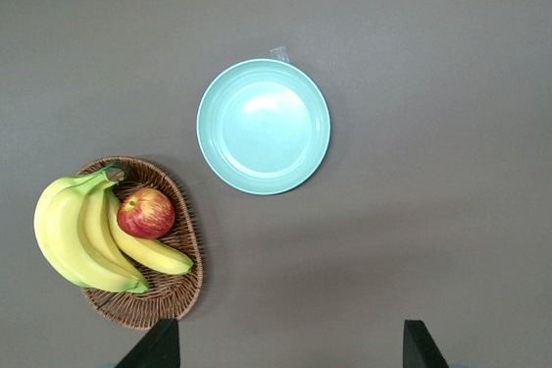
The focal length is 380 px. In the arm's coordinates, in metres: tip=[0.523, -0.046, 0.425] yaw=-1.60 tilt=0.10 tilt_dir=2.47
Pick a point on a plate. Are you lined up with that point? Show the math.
Plate: at (262, 121)
Going straight down, the gripper lands at: (326, 178)
Error right in the picture ~ -0.095 m
Error up in the picture ~ 0.089 m
Picture right, in the arm's axes = (cos(yaw), sin(yaw)) = (cos(-1.60), sin(-1.60)) = (-0.029, -1.000)
Picture up, in the arm's axes = (-sin(yaw), cos(yaw)) = (1.000, -0.029)
Move = error right * picture right + error up * picture up = -0.095 * (-0.029, -1.000) + 0.089 * (1.000, -0.029) = (0.092, 0.092) m
Goal = tip + move = (0.523, -0.046) + (0.092, 0.092) = (0.615, 0.046) m
Distance to move = sqrt(0.092**2 + 0.092**2) = 0.130 m
Lined up (within 0.02 m)? 0.130 >= 0.02, so no
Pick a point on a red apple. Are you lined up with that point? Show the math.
Red apple: at (147, 213)
Going straight down, the gripper lands at: (326, 178)
Error right in the picture ~ -0.251 m
Error up in the picture ~ -0.035 m
Picture right, in the arm's axes = (cos(yaw), sin(yaw)) = (cos(-1.60), sin(-1.60)) = (-0.029, -1.000)
Picture up, in the arm's axes = (-sin(yaw), cos(yaw)) = (1.000, -0.029)
Move = error right * picture right + error up * picture up = -0.251 * (-0.029, -1.000) + (-0.035) * (1.000, -0.029) = (-0.028, 0.252) m
Goal = tip + move = (0.523, -0.046) + (-0.028, 0.252) = (0.495, 0.206) m
Distance to move = sqrt((-0.028)**2 + 0.252**2) = 0.254 m
Lined up (within 0.02 m)? 0.254 >= 0.02, so no
